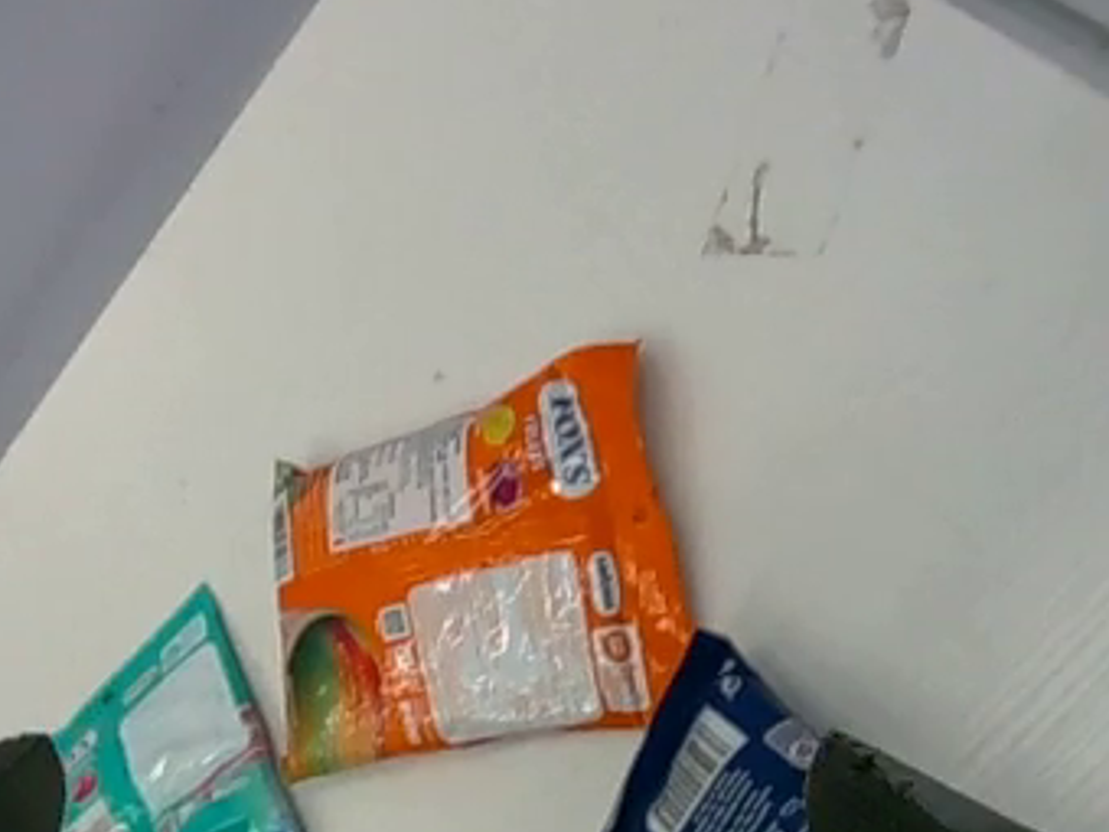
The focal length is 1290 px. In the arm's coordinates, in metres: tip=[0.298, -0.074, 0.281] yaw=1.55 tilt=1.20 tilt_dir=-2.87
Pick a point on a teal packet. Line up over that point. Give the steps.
Teal packet: at (174, 797)
Spot straight below the gripper: (992, 824)
Gap right in the picture ≈ -0.307 m
Gap up in the picture ≈ 0.017 m
Picture right, in the arm's axes = (cos(yaw), sin(yaw)) = (cos(1.55), sin(1.55)) = (0.021, 1.000)
Picture up, in the arm's axes = (-sin(yaw), cos(yaw)) = (-1.000, 0.021)
Move = gap right × picture right + gap up × picture up = -0.307 × (0.021, 1.000) + 0.017 × (-1.000, 0.021) = (-0.023, -0.307) m
Target = tip + move = (0.298, -0.074) + (-0.023, -0.307) = (0.275, -0.381) m
Distance to move = √((-0.023)² + (-0.307)²) = 0.308 m
Lined up to begin with (within 0.02 m)? 0.308 ≥ 0.02, so no
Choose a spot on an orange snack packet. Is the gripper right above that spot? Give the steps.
Orange snack packet: at (481, 566)
Spot straight below the gripper: (992, 824)
Gap right in the picture ≈ -0.154 m
Gap up in the picture ≈ 0.091 m
Picture right, in the arm's axes = (cos(yaw), sin(yaw)) = (cos(1.55), sin(1.55)) = (0.021, 1.000)
Picture up, in the arm's axes = (-sin(yaw), cos(yaw)) = (-1.000, 0.021)
Move = gap right × picture right + gap up × picture up = -0.154 × (0.021, 1.000) + 0.091 × (-1.000, 0.021) = (-0.094, -0.152) m
Target = tip + move = (0.298, -0.074) + (-0.094, -0.152) = (0.204, -0.226) m
Distance to move = √((-0.094)² + (-0.152)²) = 0.179 m
Lined up (within 0.02 m)? 0.179 ≥ 0.02, so no
